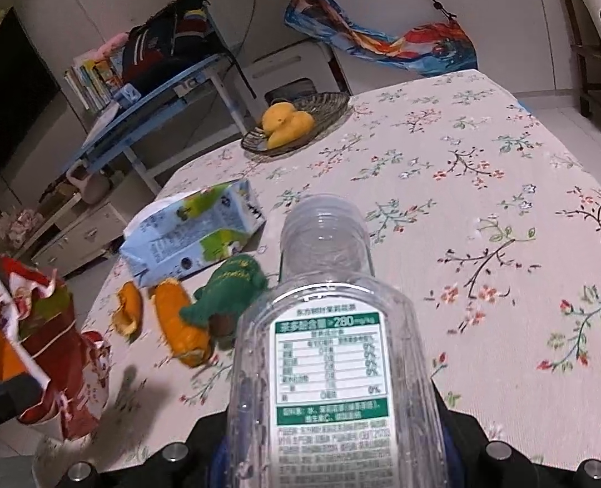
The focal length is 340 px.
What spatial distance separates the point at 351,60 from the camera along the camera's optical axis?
1.074 m

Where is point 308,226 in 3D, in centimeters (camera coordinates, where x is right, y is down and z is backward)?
(0.3, -0.7, -13.8)

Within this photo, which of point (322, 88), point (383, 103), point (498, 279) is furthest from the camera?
point (322, 88)

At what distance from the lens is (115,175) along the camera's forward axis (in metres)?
1.597

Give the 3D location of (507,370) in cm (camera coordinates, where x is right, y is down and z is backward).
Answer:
(8.5, 5.0, -11.5)

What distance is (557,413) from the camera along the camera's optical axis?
90 millimetres

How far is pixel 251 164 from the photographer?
1.362 feet

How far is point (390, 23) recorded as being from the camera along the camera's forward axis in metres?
0.953

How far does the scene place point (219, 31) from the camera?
4.085 feet

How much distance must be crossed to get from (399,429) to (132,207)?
1.767 metres

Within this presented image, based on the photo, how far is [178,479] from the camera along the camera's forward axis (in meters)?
0.062

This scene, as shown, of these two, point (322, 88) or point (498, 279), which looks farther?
point (322, 88)

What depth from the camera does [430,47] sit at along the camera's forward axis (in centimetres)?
94.2

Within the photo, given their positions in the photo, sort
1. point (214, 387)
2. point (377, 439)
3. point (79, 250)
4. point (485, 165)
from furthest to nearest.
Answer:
point (79, 250)
point (485, 165)
point (214, 387)
point (377, 439)

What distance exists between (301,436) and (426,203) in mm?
189

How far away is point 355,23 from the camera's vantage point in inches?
38.41

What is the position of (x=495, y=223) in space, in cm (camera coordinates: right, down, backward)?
(11.3, -1.6, -17.8)

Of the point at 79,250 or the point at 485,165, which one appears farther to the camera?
the point at 79,250

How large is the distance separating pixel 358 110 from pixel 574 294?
1.151 ft

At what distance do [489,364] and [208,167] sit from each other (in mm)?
454

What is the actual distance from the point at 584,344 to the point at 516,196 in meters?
0.112

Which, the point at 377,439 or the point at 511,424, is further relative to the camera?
the point at 511,424

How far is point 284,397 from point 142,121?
50.66 inches
